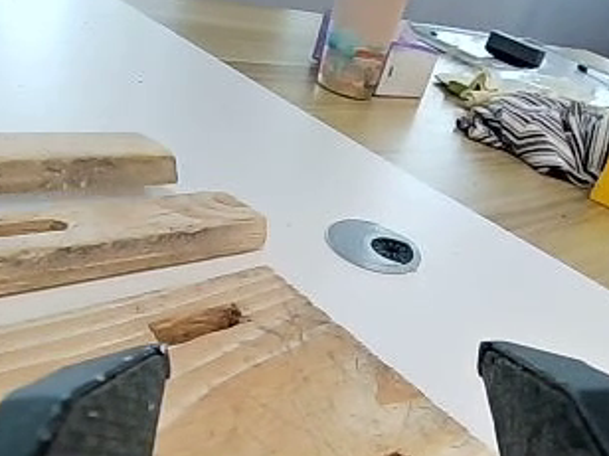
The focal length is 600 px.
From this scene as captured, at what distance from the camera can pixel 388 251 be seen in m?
0.358

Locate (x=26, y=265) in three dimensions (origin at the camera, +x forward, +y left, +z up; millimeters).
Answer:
(235, 107, -15)

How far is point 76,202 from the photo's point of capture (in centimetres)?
28.9

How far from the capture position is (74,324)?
20.2 centimetres

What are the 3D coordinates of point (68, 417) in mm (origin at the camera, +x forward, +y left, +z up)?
(67, 27, -22)

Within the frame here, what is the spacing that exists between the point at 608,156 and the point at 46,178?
0.536 m

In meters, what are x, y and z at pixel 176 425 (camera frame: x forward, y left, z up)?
(0.164, 0.036, -0.056)

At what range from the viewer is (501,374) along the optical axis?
0.093 meters

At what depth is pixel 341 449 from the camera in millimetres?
169

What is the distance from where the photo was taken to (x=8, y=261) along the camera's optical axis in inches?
9.09

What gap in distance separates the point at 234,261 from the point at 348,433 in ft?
0.478

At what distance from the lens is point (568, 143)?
2.063ft

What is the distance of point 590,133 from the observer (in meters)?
0.631

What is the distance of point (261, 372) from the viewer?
193 millimetres

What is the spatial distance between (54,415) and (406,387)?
156 millimetres
